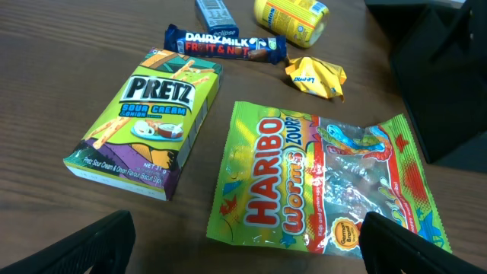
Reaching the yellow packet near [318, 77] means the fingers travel 8cm right, 1cm up and 21cm forward.
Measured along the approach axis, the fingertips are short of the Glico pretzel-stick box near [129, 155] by 9cm.
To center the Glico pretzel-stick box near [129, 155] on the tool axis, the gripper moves 9cm left and 2cm down.
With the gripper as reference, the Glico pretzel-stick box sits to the left.
